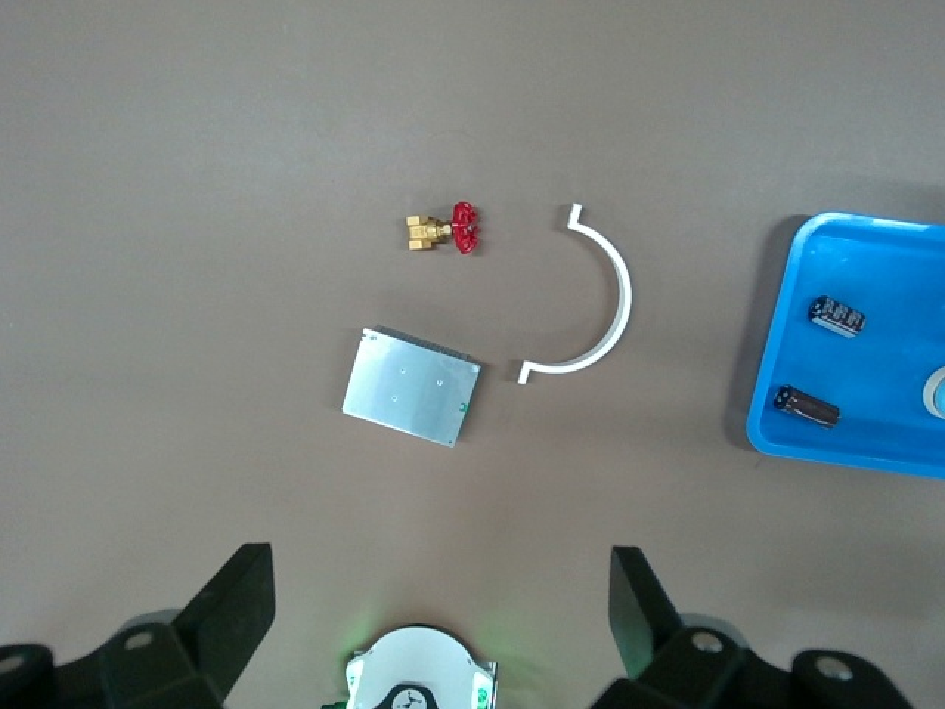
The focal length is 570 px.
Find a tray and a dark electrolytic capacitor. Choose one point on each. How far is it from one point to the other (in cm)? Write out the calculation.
Tray: pixel (874, 265), depth: about 60.6 cm
Dark electrolytic capacitor: pixel (792, 399), depth: about 61.9 cm
Offset across the image: about 16.6 cm
Depth offset = 61.9 - 60.6 = 1.3 cm
Straight-line distance = sqrt(offset across the image^2 + depth offset^2) = sqrt(16.6^2 + 1.3^2) = 16.7 cm
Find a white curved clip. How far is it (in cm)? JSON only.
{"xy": [625, 302], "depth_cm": 60.2}
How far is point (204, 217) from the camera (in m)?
0.623
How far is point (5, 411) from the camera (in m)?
0.681
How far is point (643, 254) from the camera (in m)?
0.613
